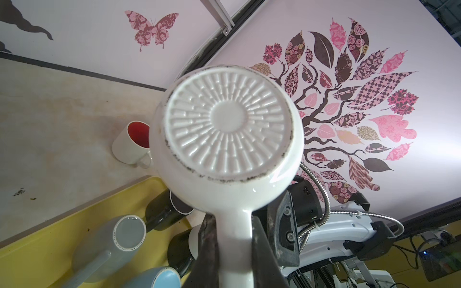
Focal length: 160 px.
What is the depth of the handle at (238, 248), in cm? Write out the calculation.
True span ~ 1.4 cm
Edge pixels: (219, 250), (251, 248)
Span in the image = sqrt((251 - 219)**2 + (250 - 248)**2) = 32 px
Depth = focal length * true span / span in the image = 160 * 1.4 / 32 = 7.0 cm
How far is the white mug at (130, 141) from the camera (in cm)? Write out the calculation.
True span ~ 10.2 cm
Edge pixels: (129, 123), (132, 163)
Span in the image = sqrt((132 - 129)**2 + (163 - 123)**2) = 40 px
Depth = focal length * true span / span in the image = 160 * 10.2 / 40 = 40.8 cm
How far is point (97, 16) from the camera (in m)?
0.441
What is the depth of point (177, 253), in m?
0.377
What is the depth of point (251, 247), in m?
0.070
